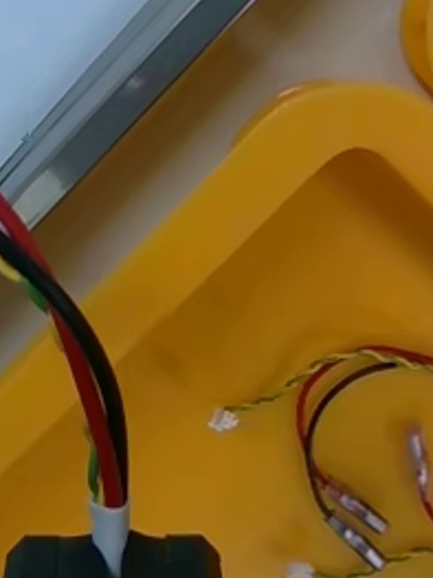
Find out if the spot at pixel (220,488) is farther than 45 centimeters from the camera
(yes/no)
no
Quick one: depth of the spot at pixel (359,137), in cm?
18.5 centimeters
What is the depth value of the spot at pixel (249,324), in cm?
26.9 centimeters
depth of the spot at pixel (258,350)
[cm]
27.2 centimeters
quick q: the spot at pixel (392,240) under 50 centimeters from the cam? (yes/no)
yes
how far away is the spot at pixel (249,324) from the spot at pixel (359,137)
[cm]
9.6 centimeters
